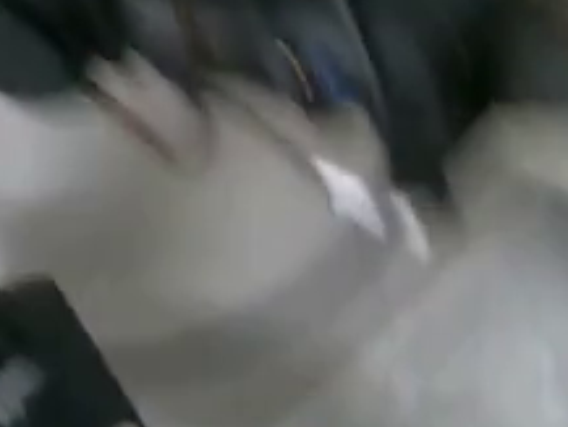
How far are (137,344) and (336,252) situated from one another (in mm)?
253

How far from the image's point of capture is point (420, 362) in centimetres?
103.8

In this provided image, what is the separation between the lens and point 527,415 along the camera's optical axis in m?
0.942

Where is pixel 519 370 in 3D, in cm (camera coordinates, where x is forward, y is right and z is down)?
(97.5, 25.9, 17.2)

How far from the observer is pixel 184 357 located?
97.2 centimetres

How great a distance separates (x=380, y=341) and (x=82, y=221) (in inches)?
17.14

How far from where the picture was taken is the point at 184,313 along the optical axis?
3.081ft

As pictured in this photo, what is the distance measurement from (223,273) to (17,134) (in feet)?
0.963

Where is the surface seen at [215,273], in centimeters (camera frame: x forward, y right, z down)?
(93.5, -7.5, 6.4)

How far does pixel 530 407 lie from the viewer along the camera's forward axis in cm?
94.5

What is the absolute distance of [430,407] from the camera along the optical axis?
0.994 metres

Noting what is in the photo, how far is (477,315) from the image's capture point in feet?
3.420

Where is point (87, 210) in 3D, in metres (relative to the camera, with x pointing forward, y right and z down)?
(0.812, -0.189, -0.004)

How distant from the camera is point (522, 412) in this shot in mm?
943

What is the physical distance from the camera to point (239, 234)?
923 millimetres
